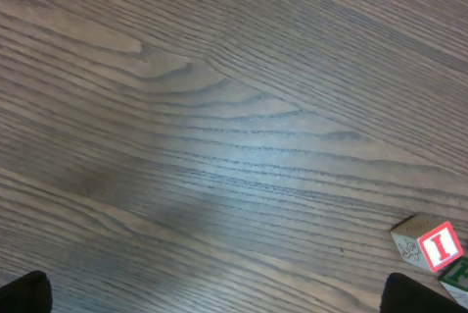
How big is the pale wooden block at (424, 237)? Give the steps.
Physical size: about 4.4 cm
Opposite edges: (414, 216), (440, 268)
Apparent size = sqrt((440 - 414)^2 + (268 - 216)^2) = 58 px
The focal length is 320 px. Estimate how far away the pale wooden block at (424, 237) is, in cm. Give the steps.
Distance = focal length * physical size / apparent size = 320 * 4.4 / 58 = 24.3 cm
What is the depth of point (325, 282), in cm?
26.0
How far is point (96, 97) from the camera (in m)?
0.234
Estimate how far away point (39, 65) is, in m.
0.229
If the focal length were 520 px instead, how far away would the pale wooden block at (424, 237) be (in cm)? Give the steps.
Distance = focal length * physical size / apparent size = 520 * 4.4 / 58 = 39.4 cm
